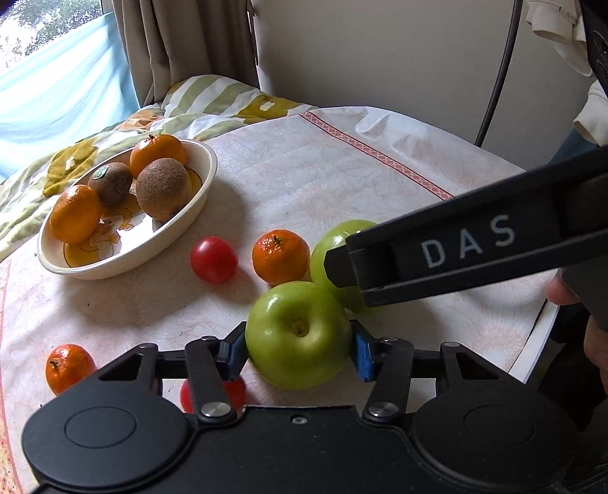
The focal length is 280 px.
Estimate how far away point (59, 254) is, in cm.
19.8
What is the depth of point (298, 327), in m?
0.121
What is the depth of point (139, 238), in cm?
21.8
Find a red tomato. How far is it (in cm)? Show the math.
Position in the image: (214, 259)
Endpoints: (196, 244), (232, 278)
Apparent span = √((232 - 196)² + (278 - 244)²) = 50 px
True span ≈ 3.4 cm
Depth = focal length × true span / apparent span = 280 × 3.4 / 50 = 19.0 cm
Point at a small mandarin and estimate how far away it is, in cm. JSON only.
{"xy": [69, 368], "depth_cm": 12.1}
